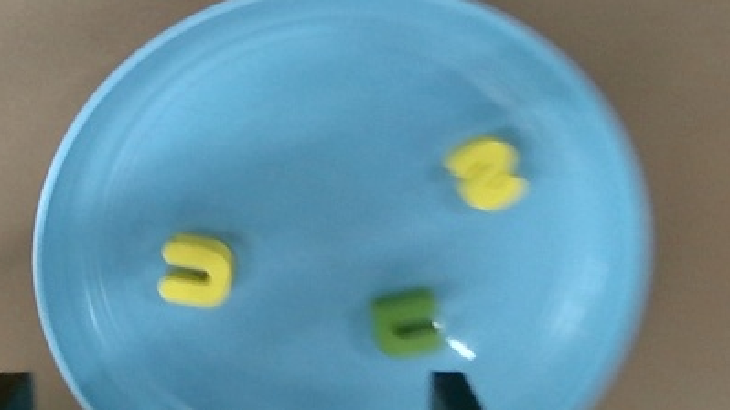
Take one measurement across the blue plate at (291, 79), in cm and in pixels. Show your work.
Actual size ~ 19.6 cm
Edges: (72, 390), (607, 107)
Size in the image = sqrt((607 - 72)**2 + (390 - 107)**2) = 605 px
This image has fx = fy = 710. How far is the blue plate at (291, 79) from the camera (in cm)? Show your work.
Distance = focal length * actual size / size in the image = 710 * 19.6 / 605 = 23.0 cm
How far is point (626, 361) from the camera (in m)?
0.27
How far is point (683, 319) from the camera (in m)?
0.27
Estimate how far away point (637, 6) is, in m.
0.23
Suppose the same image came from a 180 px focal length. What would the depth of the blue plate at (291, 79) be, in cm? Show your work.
Distance = focal length * actual size / size in the image = 180 * 19.6 / 605 = 5.8 cm
